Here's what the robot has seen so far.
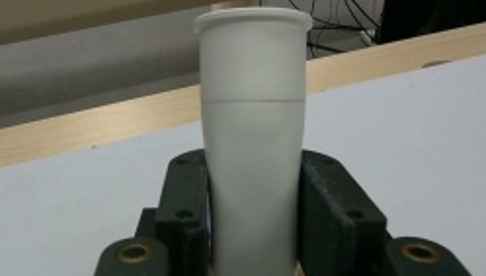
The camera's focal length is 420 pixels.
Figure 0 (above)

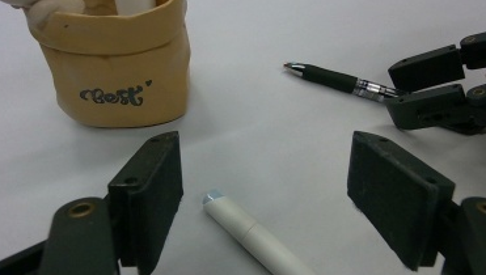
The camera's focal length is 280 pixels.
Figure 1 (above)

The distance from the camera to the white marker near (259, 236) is 13 cm.
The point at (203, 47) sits 24 cm from the camera.
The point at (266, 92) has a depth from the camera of 21 cm.
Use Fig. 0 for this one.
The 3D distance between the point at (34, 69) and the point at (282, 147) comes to 224 cm.
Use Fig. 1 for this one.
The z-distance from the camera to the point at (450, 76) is 19 cm.
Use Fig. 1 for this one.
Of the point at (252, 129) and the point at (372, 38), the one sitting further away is the point at (372, 38).
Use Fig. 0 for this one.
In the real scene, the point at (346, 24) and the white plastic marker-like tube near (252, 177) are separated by 202 cm, point to point.
